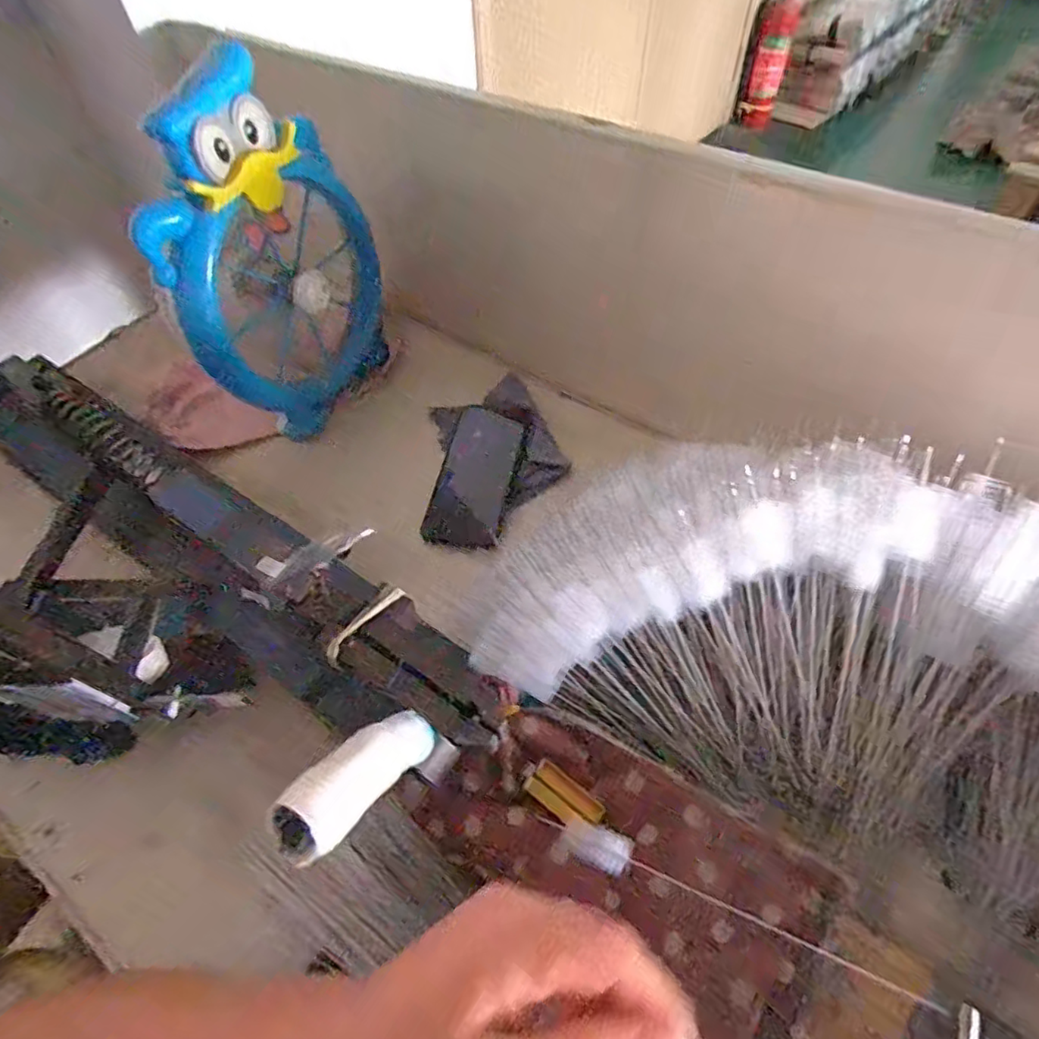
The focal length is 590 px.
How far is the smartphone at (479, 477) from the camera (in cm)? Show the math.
Edges: (497, 412), (454, 549)
True span across the line of sight ≈ 14.3 cm
Span in pixels = √((497 − 454)² + (549 − 412)²) = 144 px
Depth = focal length × true span / span in pixels = 590 × 14.3 / 144 = 58.6 cm
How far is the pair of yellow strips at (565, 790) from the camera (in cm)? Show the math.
Edges: (529, 767), (599, 824)
True span across the line of sight ≈ 5.7 cm
Span in pixels = √((599 − 529)² + (824 − 767)²) = 90 px
Depth = focal length × true span / span in pixels = 590 × 5.7 / 90 = 37.4 cm
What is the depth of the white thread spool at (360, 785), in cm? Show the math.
Edges: (279, 848), (418, 714)
True span across the line of sight ≈ 7.9 cm
Span in pixels = √((418 − 279)² + (848 − 714)²) = 193 px
Depth = focal length × true span / span in pixels = 590 × 7.9 / 193 = 24.2 cm
